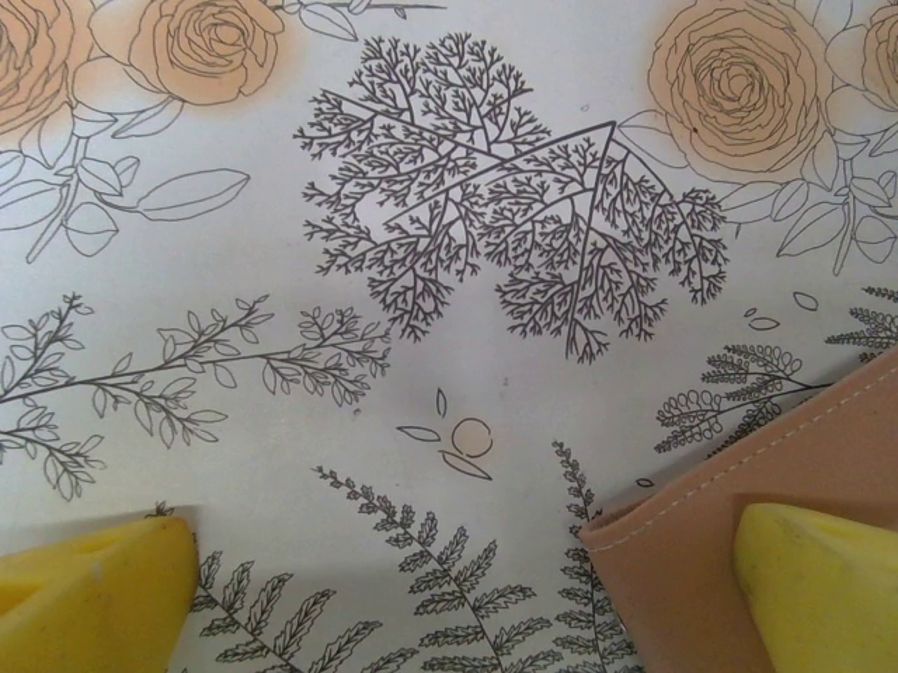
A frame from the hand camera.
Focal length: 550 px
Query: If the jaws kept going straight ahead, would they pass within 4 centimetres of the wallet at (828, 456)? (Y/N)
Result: N.
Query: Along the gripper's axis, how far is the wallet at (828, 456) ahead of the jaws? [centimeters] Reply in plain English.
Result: 0.6 centimetres.
